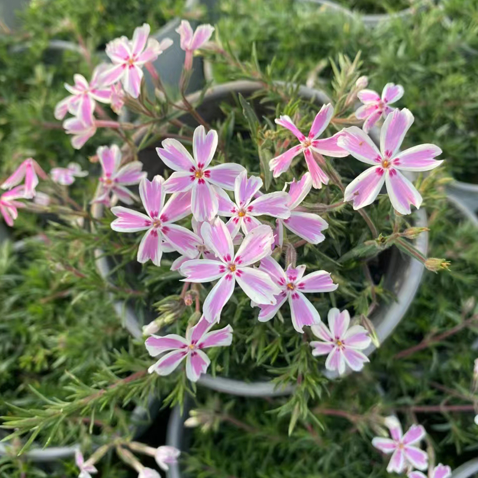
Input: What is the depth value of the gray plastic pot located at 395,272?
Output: 9.5 in from the camera.
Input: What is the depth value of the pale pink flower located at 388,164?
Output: 7.6 in from the camera.
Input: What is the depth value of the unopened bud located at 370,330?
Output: 8.6 in from the camera.
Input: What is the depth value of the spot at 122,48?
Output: 9.0 in from the camera.
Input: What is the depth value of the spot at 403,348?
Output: 11.3 in from the camera.
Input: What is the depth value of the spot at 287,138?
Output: 8.5 in from the camera.
